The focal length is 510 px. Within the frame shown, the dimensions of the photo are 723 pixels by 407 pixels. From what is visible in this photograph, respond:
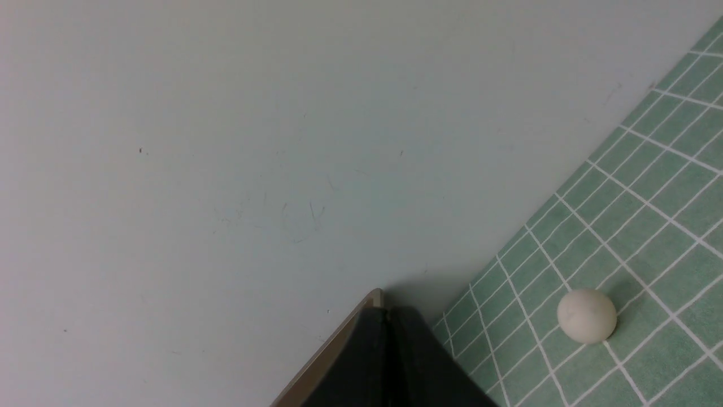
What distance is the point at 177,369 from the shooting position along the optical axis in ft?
2.250

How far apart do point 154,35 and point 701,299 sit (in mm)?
542

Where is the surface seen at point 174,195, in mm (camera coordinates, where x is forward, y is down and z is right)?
(600, -20, -232)

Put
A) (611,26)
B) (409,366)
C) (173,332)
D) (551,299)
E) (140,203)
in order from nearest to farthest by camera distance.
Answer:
(409,366) < (551,299) < (611,26) < (140,203) < (173,332)

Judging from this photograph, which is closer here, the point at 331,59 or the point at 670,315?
the point at 670,315

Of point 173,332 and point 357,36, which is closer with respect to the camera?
point 357,36

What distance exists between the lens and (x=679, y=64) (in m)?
0.538

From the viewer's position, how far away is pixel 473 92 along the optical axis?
0.559m

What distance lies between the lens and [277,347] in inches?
26.47

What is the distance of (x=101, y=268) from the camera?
634mm

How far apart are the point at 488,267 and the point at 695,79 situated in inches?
11.26

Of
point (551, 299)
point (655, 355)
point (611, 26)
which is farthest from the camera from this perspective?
point (611, 26)

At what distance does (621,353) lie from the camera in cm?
36.1

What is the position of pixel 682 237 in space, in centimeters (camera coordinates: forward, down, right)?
(38.0, 1.8, 22.9)

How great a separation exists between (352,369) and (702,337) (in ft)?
1.018

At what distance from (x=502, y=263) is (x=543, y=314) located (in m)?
0.133

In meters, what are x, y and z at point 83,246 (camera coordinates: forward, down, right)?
(0.624, 0.041, -0.350)

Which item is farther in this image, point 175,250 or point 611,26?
point 175,250

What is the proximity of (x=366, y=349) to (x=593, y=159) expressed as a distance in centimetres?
54.0

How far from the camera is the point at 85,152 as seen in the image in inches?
22.91

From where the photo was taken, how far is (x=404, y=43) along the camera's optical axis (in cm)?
54.1

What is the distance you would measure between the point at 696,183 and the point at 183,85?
49.6cm

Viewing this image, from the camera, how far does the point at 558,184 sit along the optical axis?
59.3 cm
